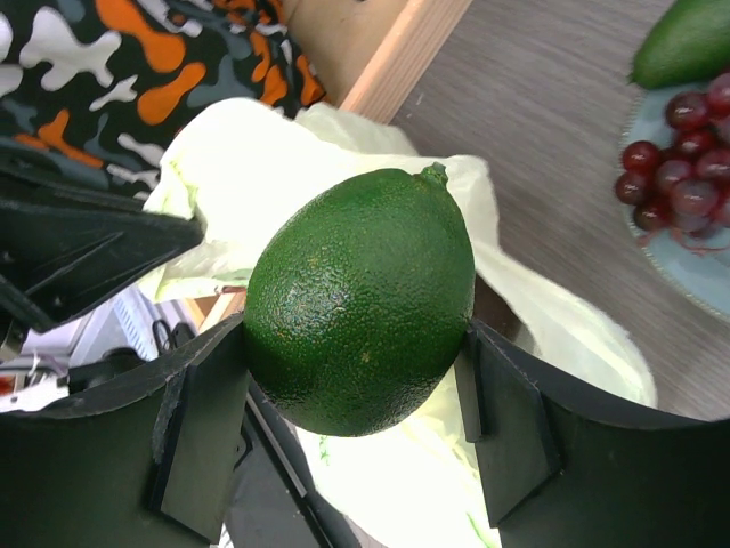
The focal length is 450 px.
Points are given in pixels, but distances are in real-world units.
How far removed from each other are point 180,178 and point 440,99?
0.896 feet

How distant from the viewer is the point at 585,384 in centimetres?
8.2

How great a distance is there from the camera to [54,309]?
211mm

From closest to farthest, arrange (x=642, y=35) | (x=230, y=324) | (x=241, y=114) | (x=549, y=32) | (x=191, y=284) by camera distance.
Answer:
(x=230, y=324)
(x=241, y=114)
(x=191, y=284)
(x=642, y=35)
(x=549, y=32)

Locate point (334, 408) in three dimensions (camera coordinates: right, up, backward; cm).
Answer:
(-0.8, -3.5, -11.6)

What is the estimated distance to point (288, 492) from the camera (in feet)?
1.457

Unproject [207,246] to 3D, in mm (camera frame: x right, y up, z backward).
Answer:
(-85, 15, -237)

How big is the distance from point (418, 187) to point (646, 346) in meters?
0.251

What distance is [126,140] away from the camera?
0.913ft

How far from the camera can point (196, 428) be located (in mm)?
93

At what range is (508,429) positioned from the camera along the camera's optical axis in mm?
93

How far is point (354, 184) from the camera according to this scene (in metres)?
0.123

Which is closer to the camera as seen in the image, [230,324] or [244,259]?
[230,324]

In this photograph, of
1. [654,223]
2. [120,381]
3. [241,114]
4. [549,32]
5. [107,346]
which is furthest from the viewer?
[107,346]

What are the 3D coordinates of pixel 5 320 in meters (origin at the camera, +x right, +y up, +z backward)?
(-0.161, -0.021, -0.196)

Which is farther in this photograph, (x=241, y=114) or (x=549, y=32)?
(x=549, y=32)

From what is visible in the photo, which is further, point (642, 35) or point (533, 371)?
point (642, 35)

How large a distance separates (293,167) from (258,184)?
0.071 ft

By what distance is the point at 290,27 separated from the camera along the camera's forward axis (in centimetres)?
53.3

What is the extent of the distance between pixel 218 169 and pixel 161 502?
0.521 feet

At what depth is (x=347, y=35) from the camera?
47.6 cm

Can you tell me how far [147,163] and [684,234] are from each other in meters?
0.338

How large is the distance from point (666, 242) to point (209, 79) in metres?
0.317
